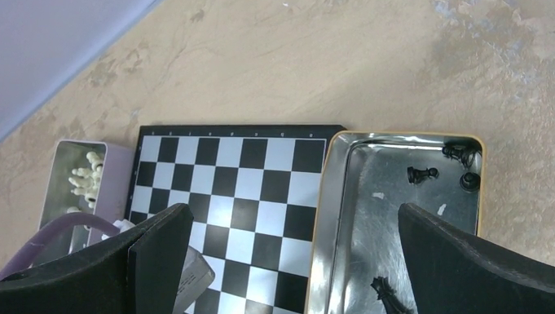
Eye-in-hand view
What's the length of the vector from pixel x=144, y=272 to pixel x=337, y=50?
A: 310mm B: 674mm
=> A
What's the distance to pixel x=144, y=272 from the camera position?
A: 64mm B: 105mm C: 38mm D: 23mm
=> B
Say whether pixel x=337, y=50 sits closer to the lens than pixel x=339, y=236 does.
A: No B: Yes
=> A
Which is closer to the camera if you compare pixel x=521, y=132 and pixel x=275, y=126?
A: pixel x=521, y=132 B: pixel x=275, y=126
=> A
